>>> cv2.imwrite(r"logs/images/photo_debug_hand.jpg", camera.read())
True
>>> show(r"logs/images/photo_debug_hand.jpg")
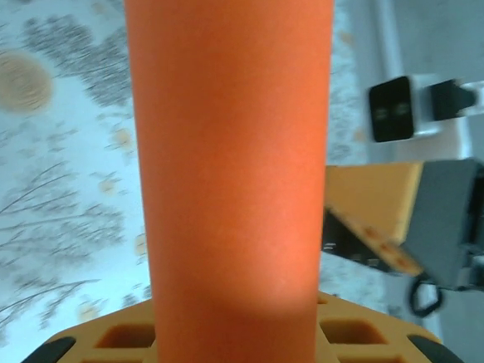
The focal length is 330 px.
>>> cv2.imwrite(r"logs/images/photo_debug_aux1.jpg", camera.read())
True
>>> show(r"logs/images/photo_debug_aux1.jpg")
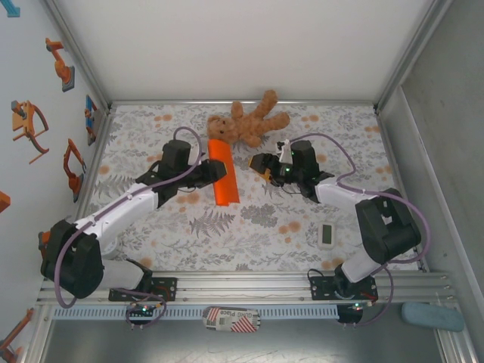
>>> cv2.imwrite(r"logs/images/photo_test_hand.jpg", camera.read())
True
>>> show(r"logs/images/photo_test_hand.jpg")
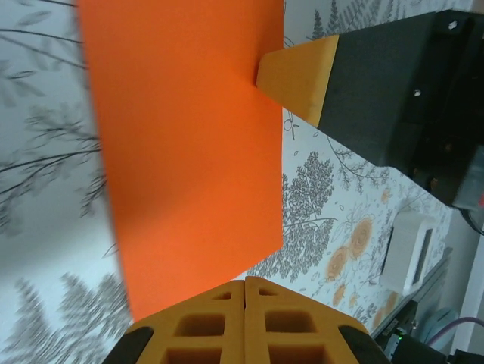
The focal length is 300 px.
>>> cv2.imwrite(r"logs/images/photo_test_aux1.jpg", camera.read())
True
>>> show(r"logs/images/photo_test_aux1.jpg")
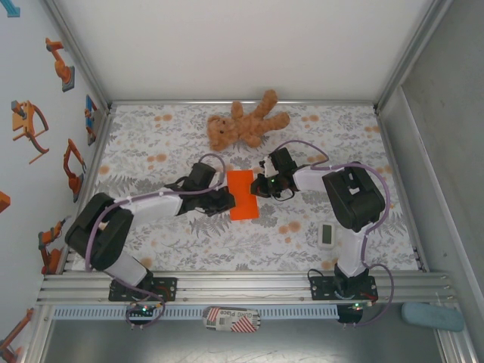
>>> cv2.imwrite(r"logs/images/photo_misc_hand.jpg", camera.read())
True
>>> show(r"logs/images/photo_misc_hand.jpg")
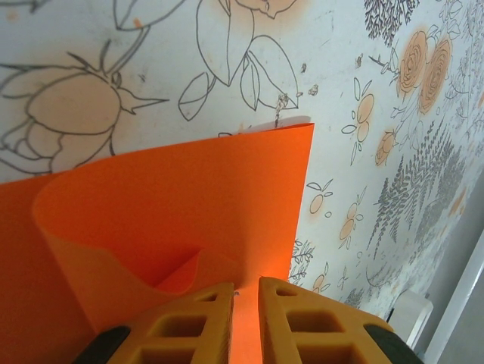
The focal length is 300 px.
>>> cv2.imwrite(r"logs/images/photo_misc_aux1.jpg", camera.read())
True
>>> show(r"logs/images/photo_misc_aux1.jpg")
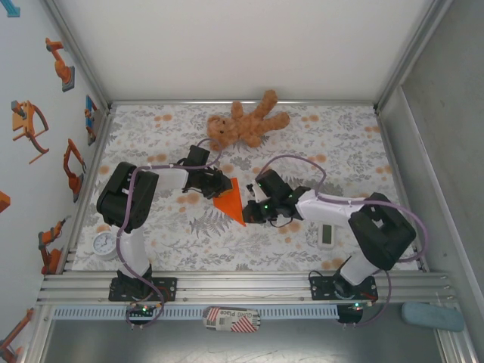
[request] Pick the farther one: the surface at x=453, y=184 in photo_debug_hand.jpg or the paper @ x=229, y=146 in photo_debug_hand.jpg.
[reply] The surface at x=453, y=184 in photo_debug_hand.jpg.
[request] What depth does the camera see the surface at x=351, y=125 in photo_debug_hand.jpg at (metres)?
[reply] Approximately 0.632 m.
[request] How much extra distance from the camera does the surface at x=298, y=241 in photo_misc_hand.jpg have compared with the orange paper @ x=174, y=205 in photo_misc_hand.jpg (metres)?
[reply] Approximately 0.050 m.
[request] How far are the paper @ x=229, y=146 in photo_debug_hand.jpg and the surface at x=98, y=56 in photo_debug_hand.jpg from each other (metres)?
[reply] Approximately 0.253 m.
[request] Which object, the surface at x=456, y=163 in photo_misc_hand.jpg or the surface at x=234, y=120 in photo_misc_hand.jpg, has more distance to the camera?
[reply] The surface at x=456, y=163 in photo_misc_hand.jpg.
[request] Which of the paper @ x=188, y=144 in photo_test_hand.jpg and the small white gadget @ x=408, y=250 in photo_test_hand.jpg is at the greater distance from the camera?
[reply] The small white gadget.
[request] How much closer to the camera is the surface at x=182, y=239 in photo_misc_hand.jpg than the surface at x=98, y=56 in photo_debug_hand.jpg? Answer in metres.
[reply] 0.178 m.
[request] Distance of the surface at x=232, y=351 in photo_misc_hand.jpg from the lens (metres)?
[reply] Approximately 0.105 m.
